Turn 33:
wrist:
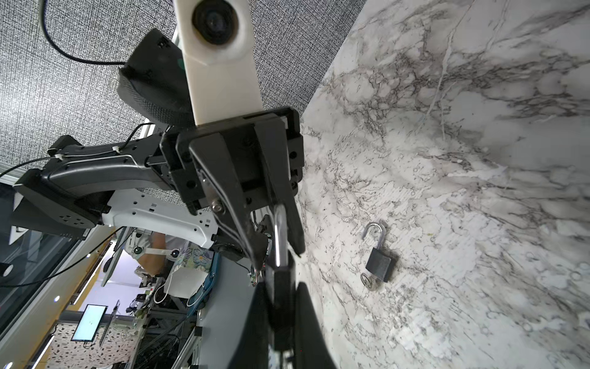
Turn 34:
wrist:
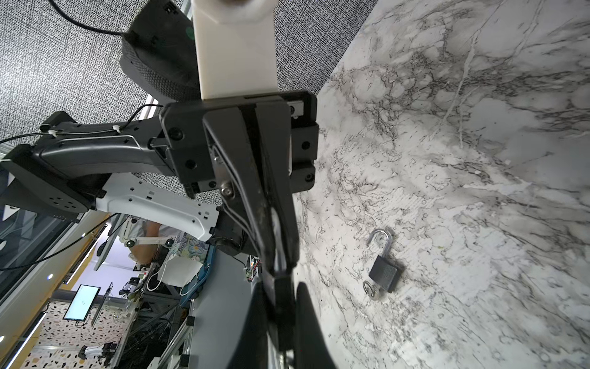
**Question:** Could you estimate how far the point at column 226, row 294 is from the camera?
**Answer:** 23.7 in.

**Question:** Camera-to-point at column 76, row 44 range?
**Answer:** 20.0 in.

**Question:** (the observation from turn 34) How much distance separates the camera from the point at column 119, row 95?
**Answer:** 22.6 in.

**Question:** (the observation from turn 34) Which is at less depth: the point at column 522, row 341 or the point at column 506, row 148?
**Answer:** The point at column 522, row 341.

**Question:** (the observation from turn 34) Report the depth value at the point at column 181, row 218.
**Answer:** 15.4 in.

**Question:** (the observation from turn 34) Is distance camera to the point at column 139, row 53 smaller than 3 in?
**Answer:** No.

